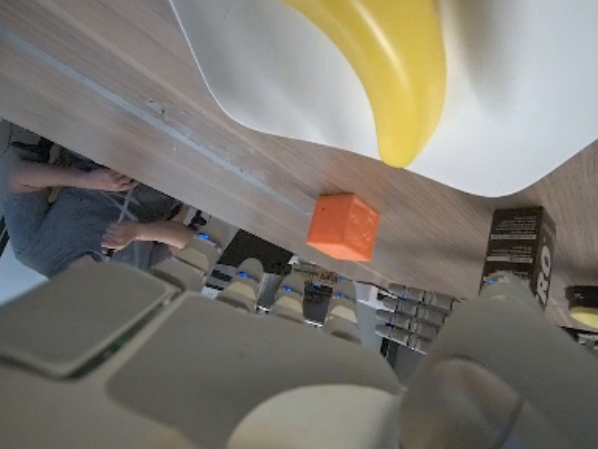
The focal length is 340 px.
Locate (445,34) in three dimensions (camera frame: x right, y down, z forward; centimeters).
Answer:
(5.9, -7.0, 13.4)

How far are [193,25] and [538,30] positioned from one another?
151 millimetres

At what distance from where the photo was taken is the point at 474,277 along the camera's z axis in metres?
0.525

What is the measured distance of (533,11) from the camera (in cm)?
11.3

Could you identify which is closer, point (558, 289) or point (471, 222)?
point (471, 222)

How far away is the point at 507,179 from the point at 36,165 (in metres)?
1.584

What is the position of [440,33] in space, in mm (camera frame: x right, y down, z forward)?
(55, -68, 128)

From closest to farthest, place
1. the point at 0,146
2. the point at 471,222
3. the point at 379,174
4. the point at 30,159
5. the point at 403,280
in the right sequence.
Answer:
1. the point at 379,174
2. the point at 471,222
3. the point at 403,280
4. the point at 30,159
5. the point at 0,146

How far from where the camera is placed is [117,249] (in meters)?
1.403

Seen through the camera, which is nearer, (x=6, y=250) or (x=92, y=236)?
(x=92, y=236)

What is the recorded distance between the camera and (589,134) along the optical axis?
145 millimetres

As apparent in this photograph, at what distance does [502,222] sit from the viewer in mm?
279

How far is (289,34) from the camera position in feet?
0.561

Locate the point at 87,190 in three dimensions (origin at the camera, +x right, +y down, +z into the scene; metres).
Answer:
(-0.764, -0.113, 1.419)

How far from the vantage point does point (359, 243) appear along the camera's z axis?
1.200 ft

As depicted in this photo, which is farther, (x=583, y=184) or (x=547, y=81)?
(x=583, y=184)

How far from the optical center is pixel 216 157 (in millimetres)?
389

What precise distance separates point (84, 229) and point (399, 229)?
133.3cm

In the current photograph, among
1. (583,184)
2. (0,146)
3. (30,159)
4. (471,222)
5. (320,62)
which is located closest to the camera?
(320,62)

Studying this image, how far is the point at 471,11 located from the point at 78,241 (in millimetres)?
1547

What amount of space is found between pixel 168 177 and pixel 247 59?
0.360 metres

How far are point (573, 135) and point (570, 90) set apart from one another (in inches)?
1.14

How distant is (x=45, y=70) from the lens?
0.327 meters
